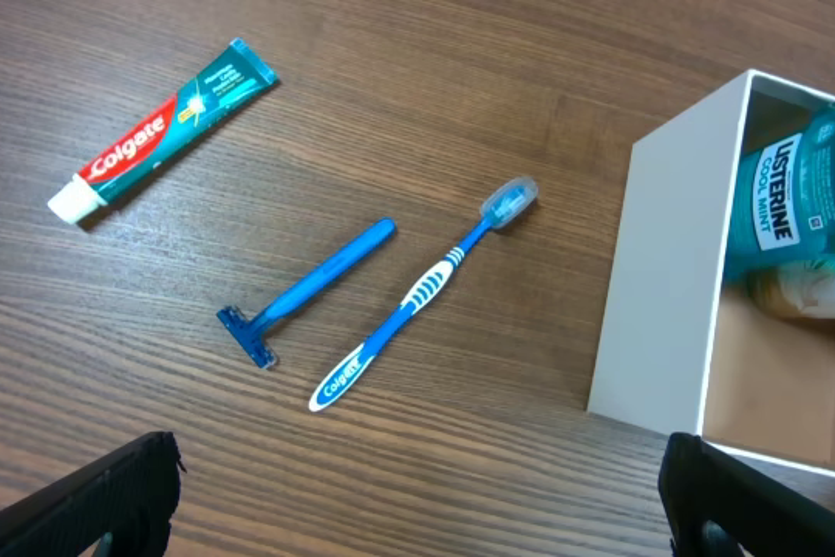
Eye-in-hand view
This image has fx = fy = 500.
If the teal toothpaste tube rolls and bumps the teal mouthwash bottle at pixel (826, 186), does the teal mouthwash bottle at pixel (826, 186) get pushed right or left as the camera sees it?
[a] right
[b] left
Answer: a
Spin the picture a full turn in its own plane. Which side of the teal toothpaste tube is the teal mouthwash bottle at pixel (826, 186) on then, left or right?
[a] right
[b] left
Answer: a
